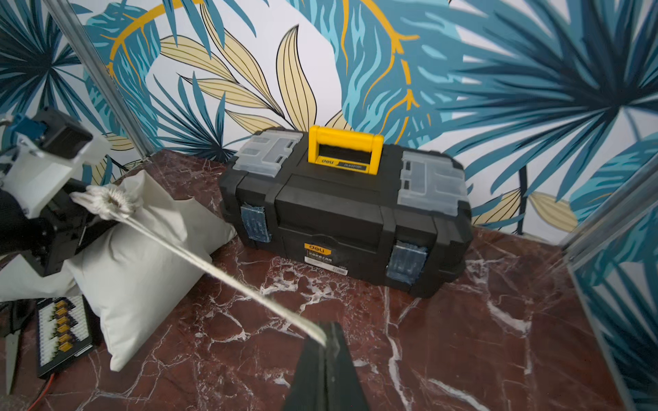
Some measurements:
### Tell which is farther away: the point at (142,272) or the point at (61,363).
the point at (61,363)

### Does the camera see the point at (244,125) at a greater distance than the point at (380,165)?
yes

### How far is the point at (290,250) from me, looking through this camera?
44.8 cm

### How far does the camera sit from the point at (596,214)?
45.1 cm

### Need depth of the point at (387,334) from the camera.
38.5 cm

